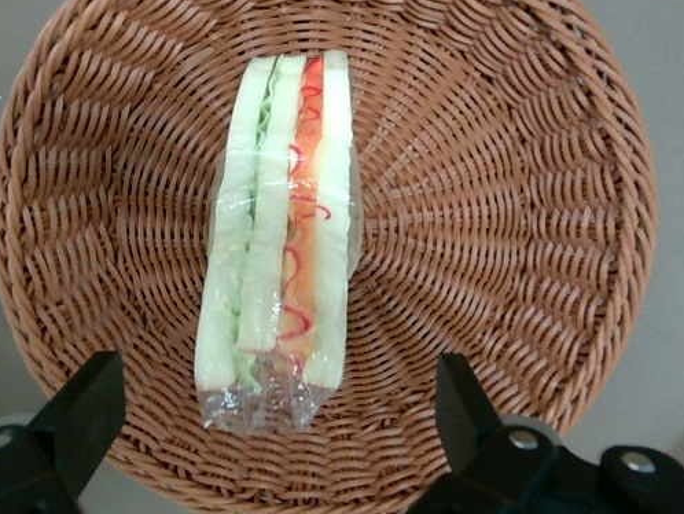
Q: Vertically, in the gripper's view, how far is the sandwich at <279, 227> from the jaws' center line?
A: up 35 millimeters
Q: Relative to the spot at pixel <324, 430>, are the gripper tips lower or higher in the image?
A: higher
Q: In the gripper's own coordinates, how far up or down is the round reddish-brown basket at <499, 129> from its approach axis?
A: up 65 millimeters
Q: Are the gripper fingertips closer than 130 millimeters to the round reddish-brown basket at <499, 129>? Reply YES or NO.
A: NO
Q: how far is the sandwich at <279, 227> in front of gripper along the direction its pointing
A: 32 millimeters
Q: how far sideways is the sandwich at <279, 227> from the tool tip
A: left 3 millimeters
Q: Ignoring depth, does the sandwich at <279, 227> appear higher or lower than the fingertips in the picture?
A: higher
